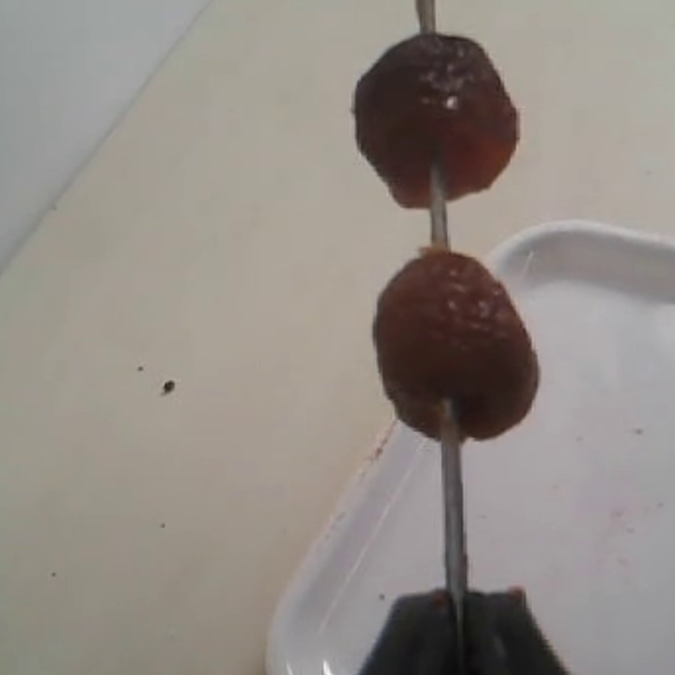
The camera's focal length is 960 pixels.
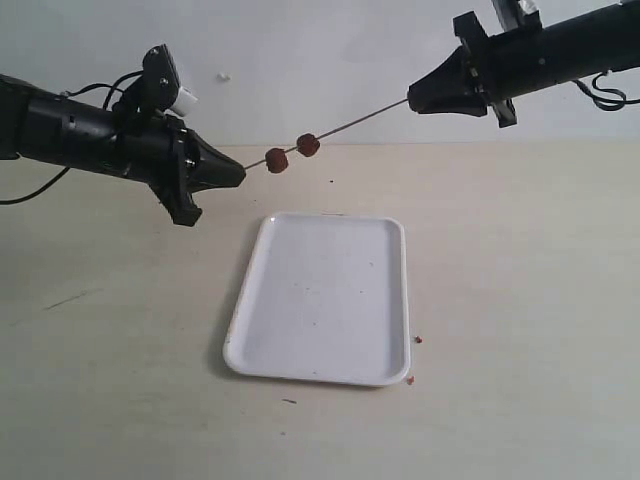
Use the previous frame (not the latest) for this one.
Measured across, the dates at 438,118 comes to 22 mm.
